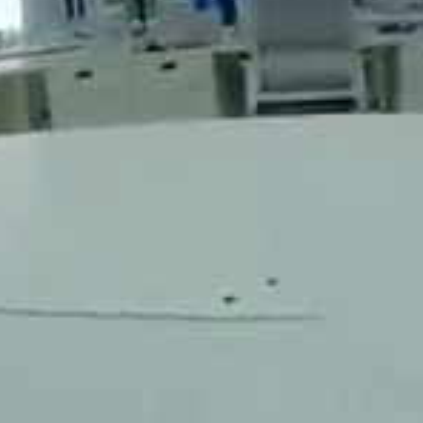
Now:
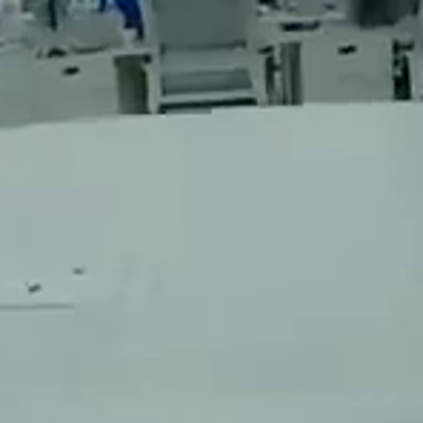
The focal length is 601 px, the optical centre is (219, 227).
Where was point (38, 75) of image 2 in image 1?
[135, 70]
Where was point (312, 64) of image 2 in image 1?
[411, 67]
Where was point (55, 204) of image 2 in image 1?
[213, 210]
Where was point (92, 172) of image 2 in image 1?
[241, 177]
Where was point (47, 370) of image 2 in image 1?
[265, 387]
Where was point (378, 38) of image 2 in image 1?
out of view
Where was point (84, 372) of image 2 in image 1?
[305, 391]
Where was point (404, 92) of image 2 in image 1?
out of view
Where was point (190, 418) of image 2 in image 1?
out of view
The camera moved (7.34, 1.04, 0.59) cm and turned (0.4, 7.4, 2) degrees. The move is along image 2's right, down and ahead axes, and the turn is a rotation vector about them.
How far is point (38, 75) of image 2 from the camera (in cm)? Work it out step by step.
Match in image 1: (135, 70)
Lens distortion: too large to triangulate
Depth ~ 242.1 cm
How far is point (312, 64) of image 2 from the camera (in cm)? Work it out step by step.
Match in image 1: (411, 67)
Lens distortion: too large to triangulate
Depth ~ 239.1 cm
